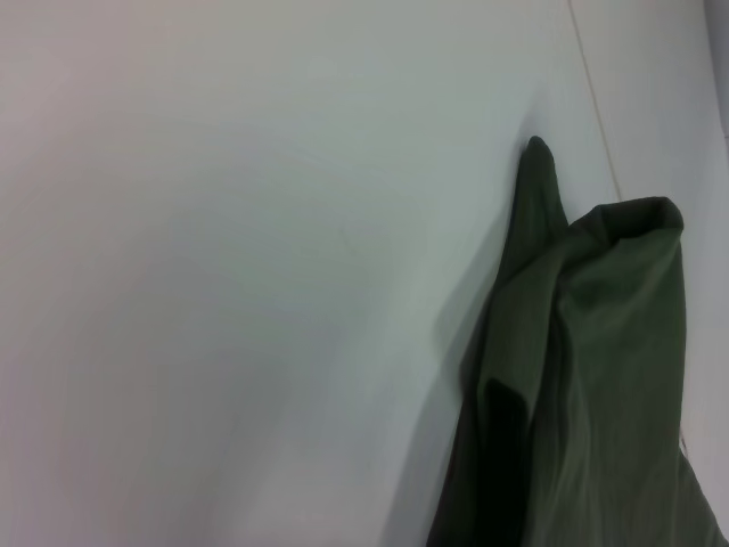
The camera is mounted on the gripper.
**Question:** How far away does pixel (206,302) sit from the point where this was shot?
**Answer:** 0.139 m

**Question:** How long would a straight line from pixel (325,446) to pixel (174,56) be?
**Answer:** 0.095 m

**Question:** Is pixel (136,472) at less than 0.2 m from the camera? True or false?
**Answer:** true

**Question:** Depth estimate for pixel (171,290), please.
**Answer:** 0.132 m

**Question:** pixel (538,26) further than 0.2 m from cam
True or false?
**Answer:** true

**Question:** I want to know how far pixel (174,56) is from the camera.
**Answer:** 0.135 m

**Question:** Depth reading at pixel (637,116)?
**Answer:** 0.507 m

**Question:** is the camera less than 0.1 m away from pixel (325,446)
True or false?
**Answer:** false

